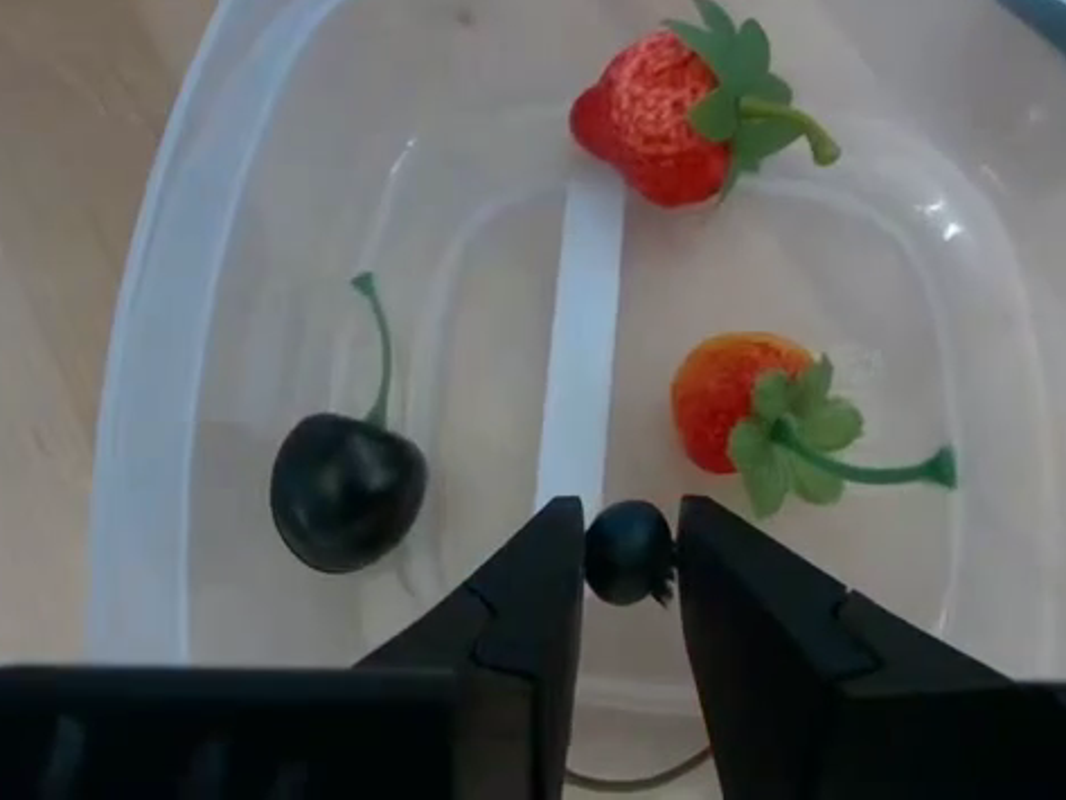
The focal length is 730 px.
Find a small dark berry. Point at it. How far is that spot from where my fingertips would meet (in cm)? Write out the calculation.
Where the fingertips would meet: pixel (635, 530), depth ≈ 11.0 cm
Small dark berry: pixel (627, 550), depth ≈ 10.0 cm
Forward = object depth - fingertip depth = 10.0 - 11.0 = -1.0 cm
Right of the fingertips ≈ -0.2 cm
Down from the fingertips ≈ 0.1 cm
Distance = √(forward² + right² + down²) = √((-1.0)² + (-0.2)² + 0.1²) = 1.0 cm
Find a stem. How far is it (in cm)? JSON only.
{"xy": [382, 375], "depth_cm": 13.8}
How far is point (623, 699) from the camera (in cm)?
12.6
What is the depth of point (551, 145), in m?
0.150
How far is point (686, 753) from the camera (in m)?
0.124
